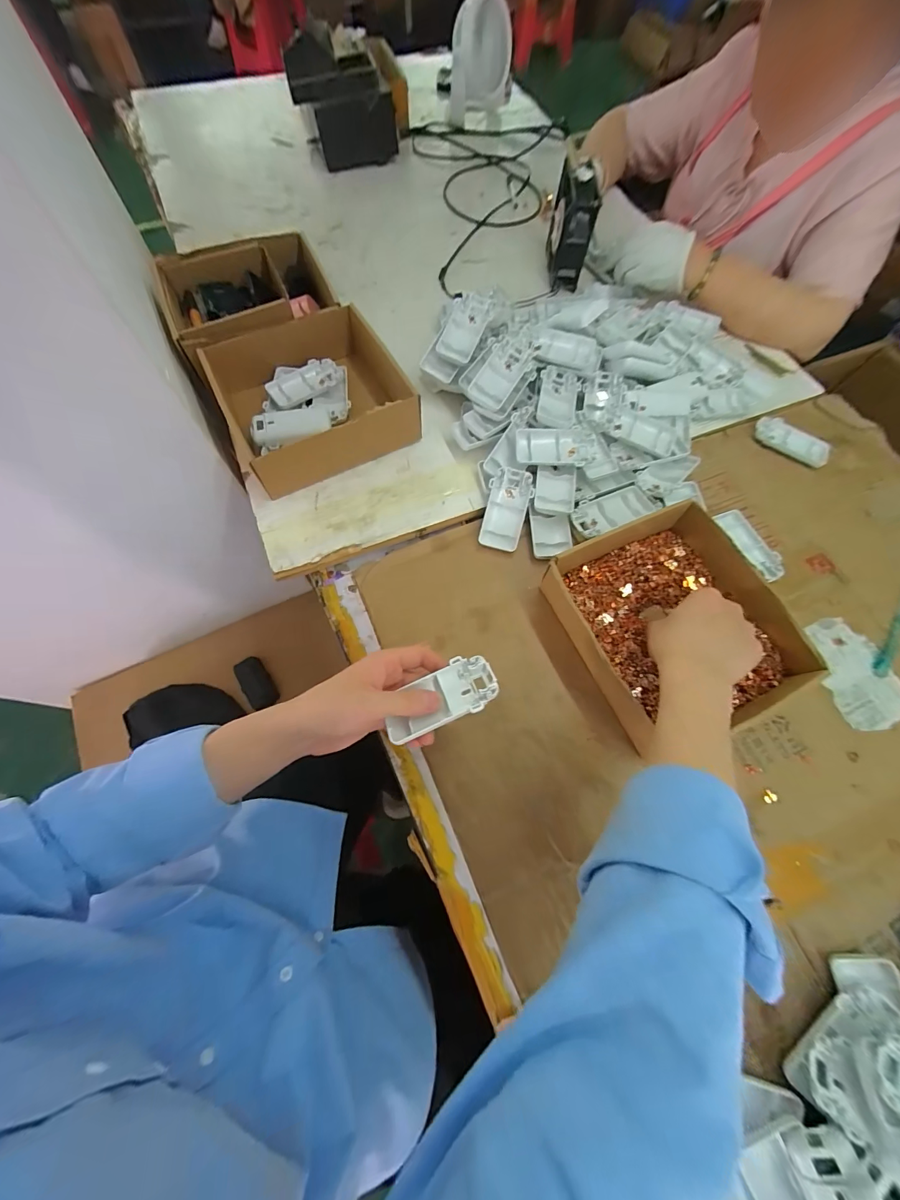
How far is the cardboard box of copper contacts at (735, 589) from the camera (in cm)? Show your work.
Opposite edges: (619, 528), (737, 724)
True size ≈ 23.0 cm
Apparent size = √((737 − 619)² + (724 − 528)²) = 229 px
Focal length ≈ 410 px
Distance = focal length × true size ÷ apparent size = 410 × 23.0 ÷ 229 = 41.2 cm
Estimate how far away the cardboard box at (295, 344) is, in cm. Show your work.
Opposite edges: (238, 465), (418, 394)
True size ≈ 24.6 cm
Apparent size = √((418 − 238)² + (465 − 394)²) = 193 px
Distance = focal length × true size ÷ apparent size = 410 × 24.6 ÷ 193 = 52.3 cm
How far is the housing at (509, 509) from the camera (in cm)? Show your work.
Opposite edges: (514, 468), (496, 550)
True size ≈ 10.1 cm
Apparent size = √((514 − 496)² + (550 − 468)²) = 84 px
Distance = focal length × true size ÷ apparent size = 410 × 10.1 ÷ 84 = 49.3 cm
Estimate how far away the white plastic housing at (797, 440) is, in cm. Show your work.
Opposite edges: (755, 424), (828, 459)
True size ≈ 11.2 cm
Apparent size = √((828 − 755)² + (459 − 424)²) = 81 px
Distance = focal length × true size ÷ apparent size = 410 × 11.2 ÷ 81 = 56.7 cm
